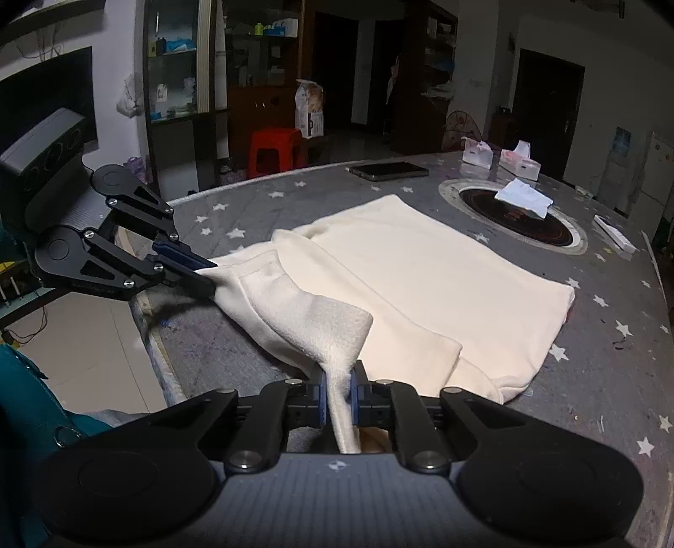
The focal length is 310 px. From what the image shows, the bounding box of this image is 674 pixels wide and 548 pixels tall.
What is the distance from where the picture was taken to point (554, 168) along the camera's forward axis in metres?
3.593

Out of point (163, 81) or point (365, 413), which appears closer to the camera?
point (365, 413)

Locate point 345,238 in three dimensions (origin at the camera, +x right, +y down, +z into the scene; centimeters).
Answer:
(1.0, -5.9, 34.2)

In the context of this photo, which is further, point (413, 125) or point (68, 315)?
point (413, 125)

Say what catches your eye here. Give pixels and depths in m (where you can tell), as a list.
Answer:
- round black inset (513, 219): 0.482 m
- phone (389, 170): 0.586 m
- white strip (614, 234)
- red stool (274, 148): 1.917 m
- grey star-patterned table (610, 380)
- cream garment (429, 270): 0.304 m

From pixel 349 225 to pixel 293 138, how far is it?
6.122 ft

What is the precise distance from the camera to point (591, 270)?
35.9 cm

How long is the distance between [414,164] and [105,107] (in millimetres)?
1874

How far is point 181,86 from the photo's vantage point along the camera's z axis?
128.7 cm

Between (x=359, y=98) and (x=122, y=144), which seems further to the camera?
(x=359, y=98)

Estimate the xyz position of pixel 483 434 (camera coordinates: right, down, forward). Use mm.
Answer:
(34, 33, 61)

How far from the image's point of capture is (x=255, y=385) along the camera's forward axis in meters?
0.193

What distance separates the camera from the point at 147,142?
133.5 cm

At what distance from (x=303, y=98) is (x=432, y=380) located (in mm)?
2390

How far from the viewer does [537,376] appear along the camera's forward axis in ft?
0.680

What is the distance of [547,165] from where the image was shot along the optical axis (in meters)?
3.645

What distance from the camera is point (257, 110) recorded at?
6.379 ft

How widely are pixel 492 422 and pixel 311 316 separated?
10.3 centimetres
